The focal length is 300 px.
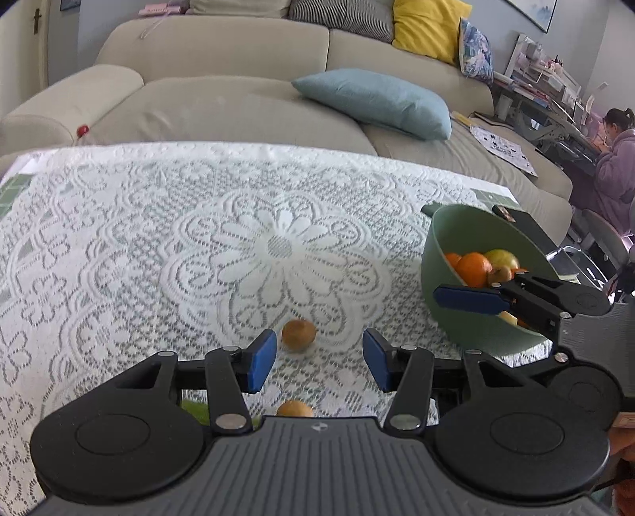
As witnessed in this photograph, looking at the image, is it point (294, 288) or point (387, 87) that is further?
point (387, 87)

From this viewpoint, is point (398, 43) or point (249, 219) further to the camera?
point (398, 43)

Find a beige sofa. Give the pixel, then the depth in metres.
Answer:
[222,99], 0.642 metres

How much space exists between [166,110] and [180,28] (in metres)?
0.640

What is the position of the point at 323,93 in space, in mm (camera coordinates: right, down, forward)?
(11, -461, 704)

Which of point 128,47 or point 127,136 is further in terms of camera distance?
point 128,47

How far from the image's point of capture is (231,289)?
0.901 ft

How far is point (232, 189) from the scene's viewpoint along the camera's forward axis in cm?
39.2

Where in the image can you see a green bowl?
(441,238)

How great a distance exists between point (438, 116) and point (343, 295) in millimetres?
639

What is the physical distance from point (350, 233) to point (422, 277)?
0.115 meters

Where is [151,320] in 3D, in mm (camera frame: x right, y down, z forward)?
(-149, 49, 230)

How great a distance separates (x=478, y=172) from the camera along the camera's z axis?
0.738 m

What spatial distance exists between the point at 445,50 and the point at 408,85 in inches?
28.73

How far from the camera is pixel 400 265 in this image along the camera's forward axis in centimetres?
35.2

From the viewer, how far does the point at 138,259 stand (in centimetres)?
27.1

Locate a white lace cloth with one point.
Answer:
[199, 246]

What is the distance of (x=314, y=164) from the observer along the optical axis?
49.4 centimetres

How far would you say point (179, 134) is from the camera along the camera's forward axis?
0.505 m

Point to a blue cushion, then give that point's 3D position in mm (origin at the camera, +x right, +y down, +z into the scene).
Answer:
[377,101], at (154, -429, 685)

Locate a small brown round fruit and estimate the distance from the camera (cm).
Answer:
(299,335), 23.4 cm

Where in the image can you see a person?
[615, 167]

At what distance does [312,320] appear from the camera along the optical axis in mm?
270
